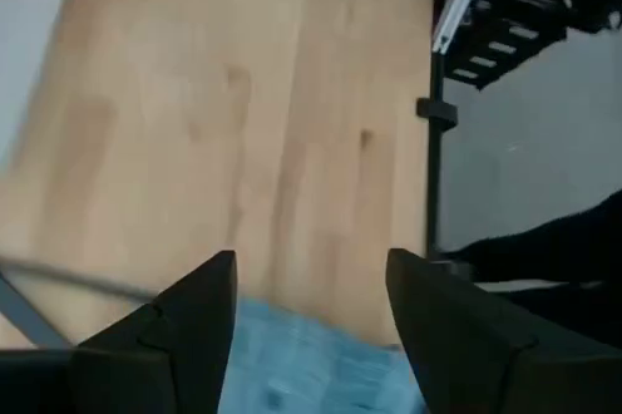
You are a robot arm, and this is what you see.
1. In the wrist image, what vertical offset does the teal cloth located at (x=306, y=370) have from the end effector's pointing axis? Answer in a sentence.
Jog 8.7 inches down.
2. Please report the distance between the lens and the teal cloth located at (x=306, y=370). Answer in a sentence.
It's 14.5 inches away.
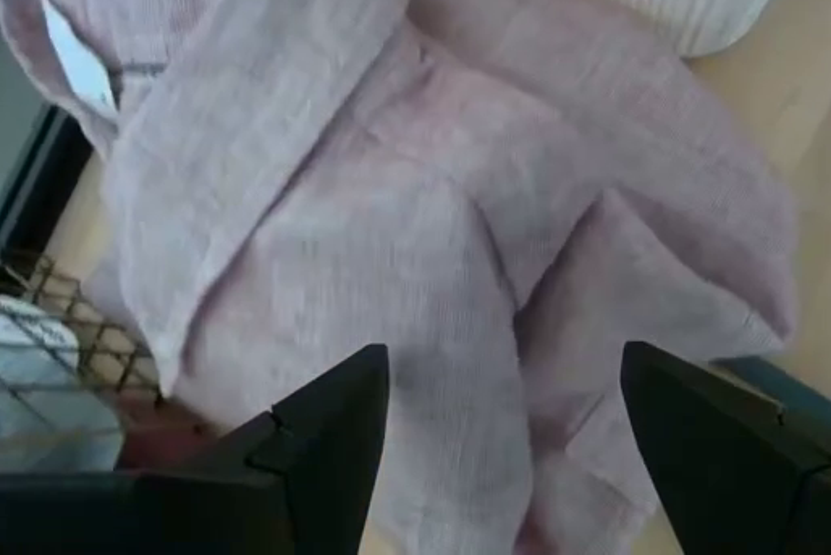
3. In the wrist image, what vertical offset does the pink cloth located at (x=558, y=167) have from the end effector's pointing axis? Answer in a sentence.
Jog 1.5 inches up.
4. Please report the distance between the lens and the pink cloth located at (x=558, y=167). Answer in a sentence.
It's 4.3 inches away.
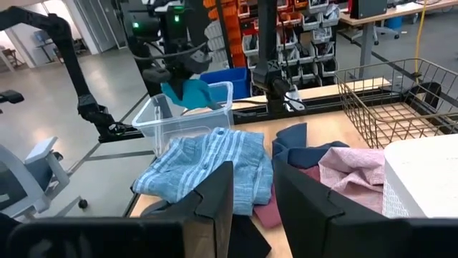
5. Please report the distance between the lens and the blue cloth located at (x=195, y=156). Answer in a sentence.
It's 21.1 inches away.
